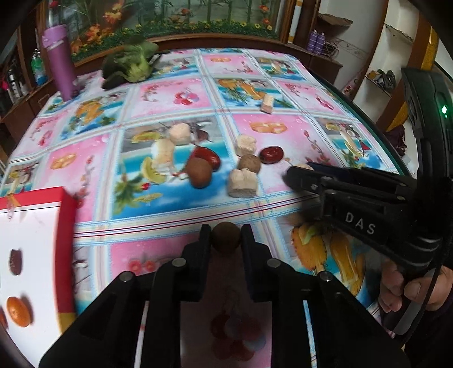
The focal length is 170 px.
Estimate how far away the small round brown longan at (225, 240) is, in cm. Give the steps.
Physical size ≈ 2.3 cm
Opposite edges: (225, 221), (225, 254)
Size in the image = 254 - 221 = 33 px
Depth = focal length · physical size / size in the image = 170 · 2.3 / 33 = 11.8 cm
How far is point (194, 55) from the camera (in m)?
0.359
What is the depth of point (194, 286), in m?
0.067
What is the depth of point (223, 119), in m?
0.213
